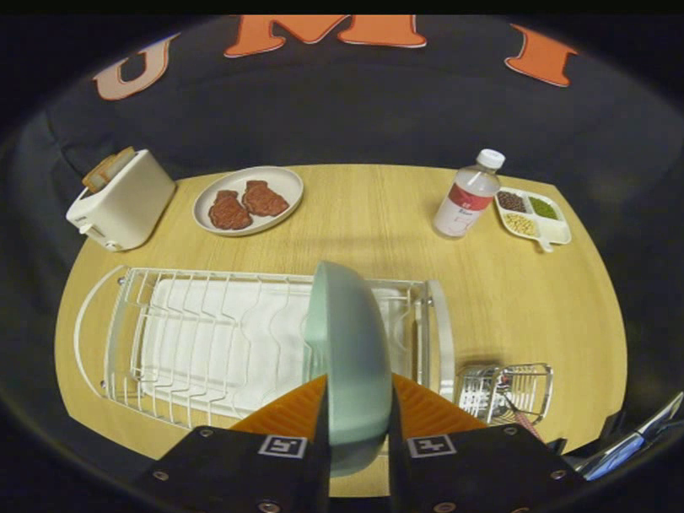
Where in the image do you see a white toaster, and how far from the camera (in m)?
(123,199), 0.346 m

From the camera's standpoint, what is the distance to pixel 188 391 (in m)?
0.282

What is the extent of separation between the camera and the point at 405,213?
0.435 meters

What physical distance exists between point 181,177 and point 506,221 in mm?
699

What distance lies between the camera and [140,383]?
0.930ft

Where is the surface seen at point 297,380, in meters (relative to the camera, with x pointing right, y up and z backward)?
(-0.054, -0.164, -0.291)

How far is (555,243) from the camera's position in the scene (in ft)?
1.276

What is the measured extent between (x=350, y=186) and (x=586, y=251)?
48.8 cm

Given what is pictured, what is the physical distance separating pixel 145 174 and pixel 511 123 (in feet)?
2.309

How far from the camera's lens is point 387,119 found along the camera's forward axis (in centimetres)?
45.3

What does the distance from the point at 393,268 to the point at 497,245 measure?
0.602ft

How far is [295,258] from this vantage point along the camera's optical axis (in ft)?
1.283

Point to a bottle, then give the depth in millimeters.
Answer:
(468,197), 311 millimeters

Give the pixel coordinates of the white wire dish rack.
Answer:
[210,340]

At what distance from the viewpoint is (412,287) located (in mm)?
336

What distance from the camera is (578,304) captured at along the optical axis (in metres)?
0.330

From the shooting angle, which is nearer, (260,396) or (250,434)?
(250,434)

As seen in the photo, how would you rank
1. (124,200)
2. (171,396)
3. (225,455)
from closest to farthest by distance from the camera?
(225,455), (171,396), (124,200)

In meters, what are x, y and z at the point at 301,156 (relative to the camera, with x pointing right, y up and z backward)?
(-0.084, 0.238, -0.534)

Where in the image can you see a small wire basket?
[508,389]

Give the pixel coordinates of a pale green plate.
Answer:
[351, 354]

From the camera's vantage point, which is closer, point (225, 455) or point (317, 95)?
point (225, 455)
